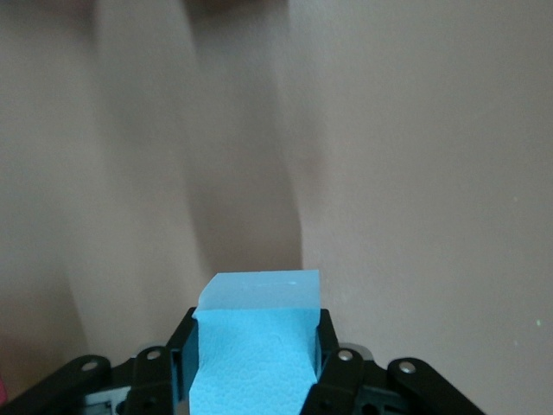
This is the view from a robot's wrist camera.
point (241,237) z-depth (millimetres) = 234
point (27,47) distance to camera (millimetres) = 211
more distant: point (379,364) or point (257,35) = point (379,364)
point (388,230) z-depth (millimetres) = 234
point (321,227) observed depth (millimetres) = 234
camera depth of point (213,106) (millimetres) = 218
